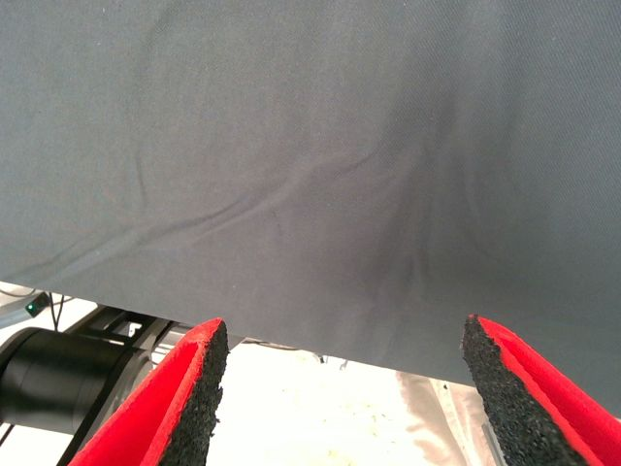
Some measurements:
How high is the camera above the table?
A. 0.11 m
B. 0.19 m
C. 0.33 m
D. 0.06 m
B
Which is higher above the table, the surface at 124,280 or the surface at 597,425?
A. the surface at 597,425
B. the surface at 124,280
A
